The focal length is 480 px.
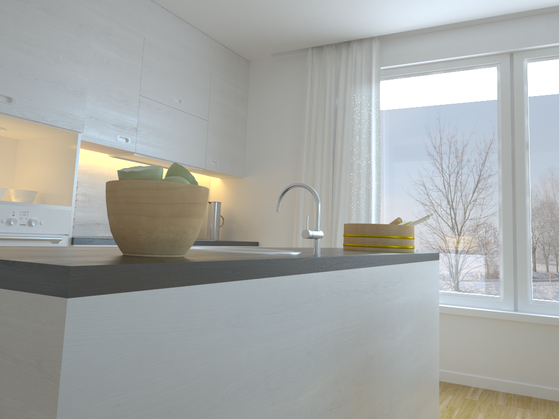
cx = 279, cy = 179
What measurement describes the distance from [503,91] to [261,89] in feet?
6.96

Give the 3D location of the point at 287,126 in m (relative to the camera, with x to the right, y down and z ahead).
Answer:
(0.08, -0.48, 4.46)

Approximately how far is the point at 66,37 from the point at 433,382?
271 cm

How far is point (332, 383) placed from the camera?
133 cm

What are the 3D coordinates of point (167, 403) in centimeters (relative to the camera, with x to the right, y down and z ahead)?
(-18, 35, 76)

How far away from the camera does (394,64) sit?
13.2 feet

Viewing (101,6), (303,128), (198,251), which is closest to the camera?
(198,251)

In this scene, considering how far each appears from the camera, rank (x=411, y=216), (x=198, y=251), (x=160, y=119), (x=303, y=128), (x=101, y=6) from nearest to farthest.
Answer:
(x=198, y=251)
(x=101, y=6)
(x=160, y=119)
(x=411, y=216)
(x=303, y=128)

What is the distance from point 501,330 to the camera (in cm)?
340

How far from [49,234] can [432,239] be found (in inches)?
107

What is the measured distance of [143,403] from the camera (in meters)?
0.71

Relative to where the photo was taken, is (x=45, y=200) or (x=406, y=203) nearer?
(x=45, y=200)

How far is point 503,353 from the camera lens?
3.38m

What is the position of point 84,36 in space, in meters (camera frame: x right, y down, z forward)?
(-1.13, -0.83, 2.81)

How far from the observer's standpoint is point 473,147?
147 inches

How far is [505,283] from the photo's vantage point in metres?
3.49

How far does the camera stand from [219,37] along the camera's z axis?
13.8 feet

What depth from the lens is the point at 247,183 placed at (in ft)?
15.1

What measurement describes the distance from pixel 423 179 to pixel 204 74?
2026 millimetres

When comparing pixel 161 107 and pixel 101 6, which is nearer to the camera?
pixel 101 6

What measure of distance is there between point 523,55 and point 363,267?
284 centimetres

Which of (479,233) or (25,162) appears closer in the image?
(25,162)

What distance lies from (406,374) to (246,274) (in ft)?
4.51
